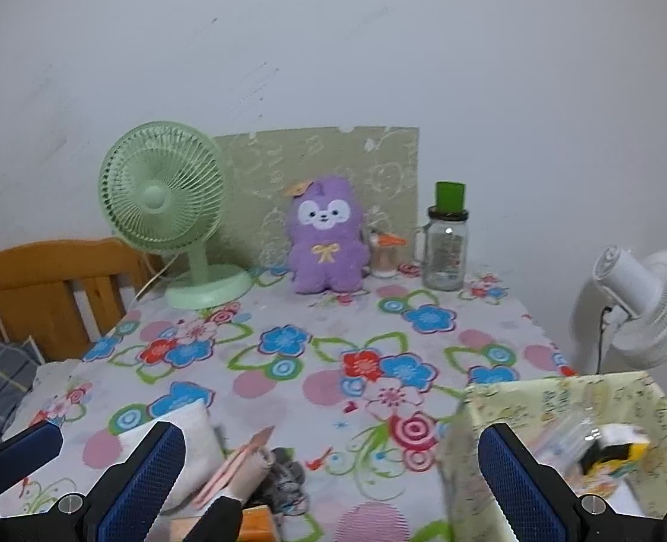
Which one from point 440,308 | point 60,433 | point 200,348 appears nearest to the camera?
point 60,433

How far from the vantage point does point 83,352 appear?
32.93 inches

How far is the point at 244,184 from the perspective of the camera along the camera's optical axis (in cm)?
71.5

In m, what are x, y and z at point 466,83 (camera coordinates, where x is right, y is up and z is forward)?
(0.259, 0.380, 0.625)

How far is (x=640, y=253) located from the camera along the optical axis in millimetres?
718

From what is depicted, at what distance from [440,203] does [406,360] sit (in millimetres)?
287

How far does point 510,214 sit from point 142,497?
79.6 cm

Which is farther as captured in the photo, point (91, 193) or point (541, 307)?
point (541, 307)

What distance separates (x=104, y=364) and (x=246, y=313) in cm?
24.3

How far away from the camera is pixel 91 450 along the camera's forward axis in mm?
297

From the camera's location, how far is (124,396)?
1.266ft

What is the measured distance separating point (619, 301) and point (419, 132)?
54.9cm

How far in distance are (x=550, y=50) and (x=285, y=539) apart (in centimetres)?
92.1

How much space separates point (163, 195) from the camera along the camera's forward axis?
48.7cm

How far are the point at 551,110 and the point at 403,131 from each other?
0.34 m

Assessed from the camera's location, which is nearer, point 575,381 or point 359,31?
point 575,381

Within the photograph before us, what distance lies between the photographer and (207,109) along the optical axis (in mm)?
656

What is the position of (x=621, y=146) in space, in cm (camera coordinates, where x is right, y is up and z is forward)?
(67.3, 32.5, 63.1)

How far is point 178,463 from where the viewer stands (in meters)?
0.10

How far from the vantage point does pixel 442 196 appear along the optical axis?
0.59m

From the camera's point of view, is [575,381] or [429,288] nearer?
[575,381]

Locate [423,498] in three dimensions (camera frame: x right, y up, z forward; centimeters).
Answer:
(7.7, -18.6, 25.4)

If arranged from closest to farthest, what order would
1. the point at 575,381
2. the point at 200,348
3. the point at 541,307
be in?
1. the point at 575,381
2. the point at 200,348
3. the point at 541,307
